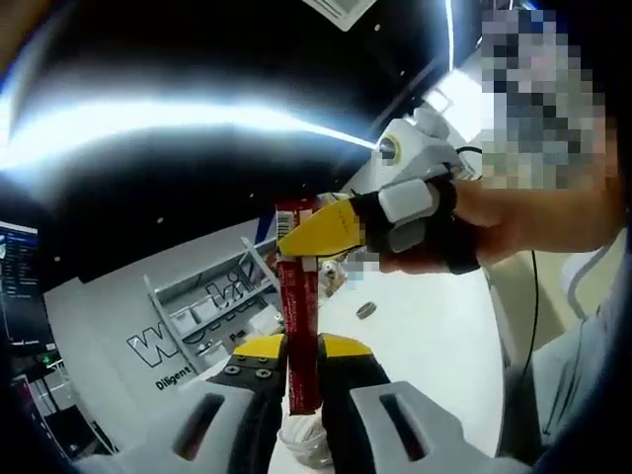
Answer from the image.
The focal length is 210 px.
- distant one of the pouch at [299, 326], pixel [187, 176]: pixel [187, 176]
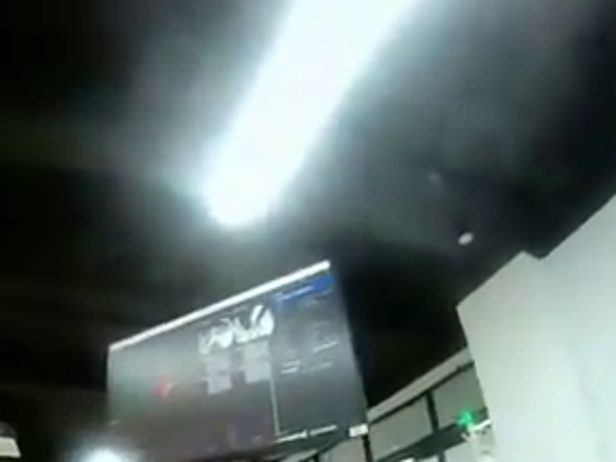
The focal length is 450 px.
- distant one of the bright strip light at [371, 5], pixel [433, 108]: pixel [433, 108]
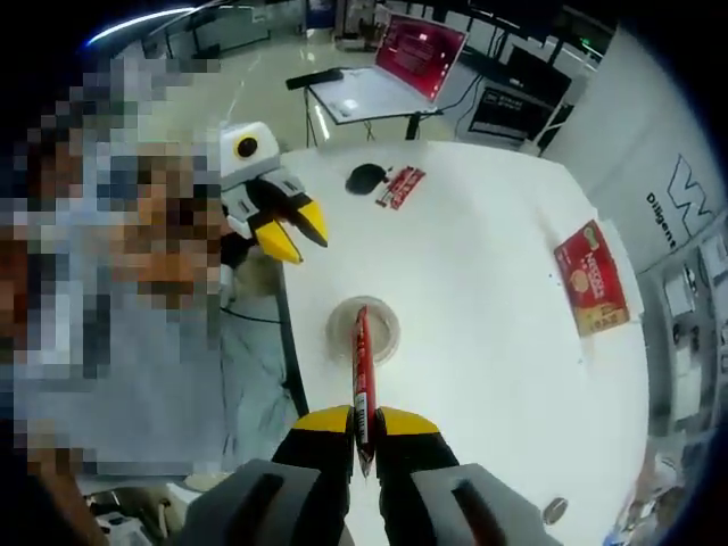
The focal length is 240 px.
- distant one of the long red coffee pouch at [363, 375], pixel [222, 168]: pixel [222, 168]
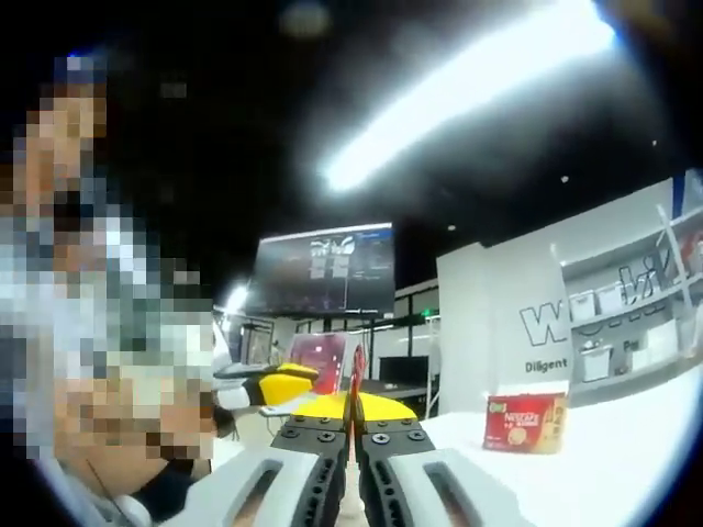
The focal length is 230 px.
- distant one of the red coffee box at [526, 423], the large screen at [326, 269]: large screen
